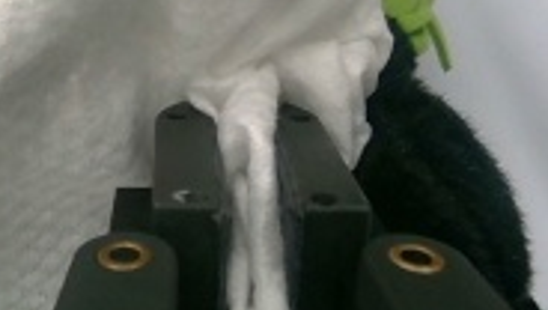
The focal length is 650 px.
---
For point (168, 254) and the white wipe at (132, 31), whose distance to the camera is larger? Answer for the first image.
the white wipe at (132, 31)
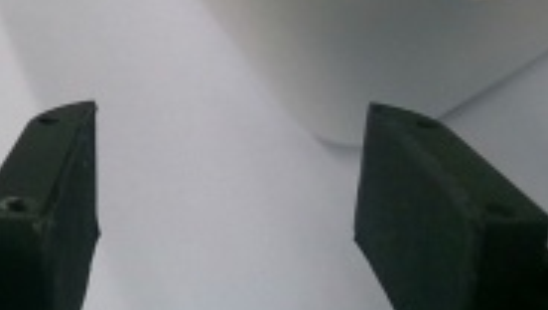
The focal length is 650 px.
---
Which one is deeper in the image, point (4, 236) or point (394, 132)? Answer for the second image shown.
point (394, 132)
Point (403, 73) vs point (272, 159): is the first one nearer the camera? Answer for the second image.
yep
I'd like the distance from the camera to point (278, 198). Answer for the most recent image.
24.9 cm
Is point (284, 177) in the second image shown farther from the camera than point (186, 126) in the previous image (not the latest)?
yep
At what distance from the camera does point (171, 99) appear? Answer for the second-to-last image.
11.1 cm
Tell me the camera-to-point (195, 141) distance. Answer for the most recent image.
26.3 cm
